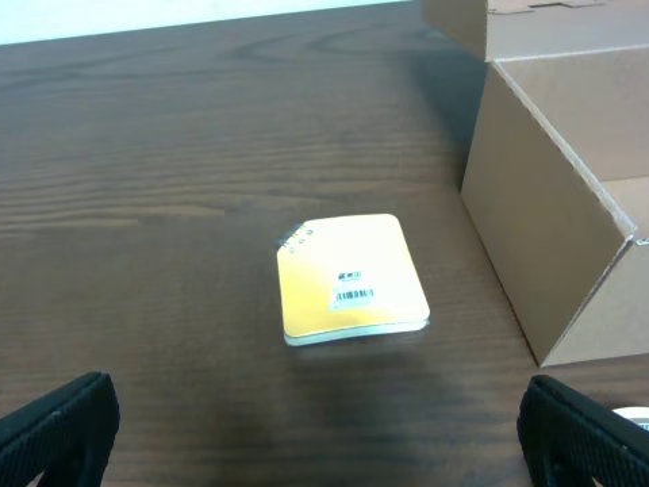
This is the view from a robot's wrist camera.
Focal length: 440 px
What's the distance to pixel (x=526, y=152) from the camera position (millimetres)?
About 214 mm

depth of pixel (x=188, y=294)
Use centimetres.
About 26.9 cm

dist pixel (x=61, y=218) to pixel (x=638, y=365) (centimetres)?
About 37.7 cm

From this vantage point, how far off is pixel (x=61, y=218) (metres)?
About 0.318 m

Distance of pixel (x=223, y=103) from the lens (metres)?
About 0.414 m

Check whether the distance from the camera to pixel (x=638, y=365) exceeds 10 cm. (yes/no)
Yes

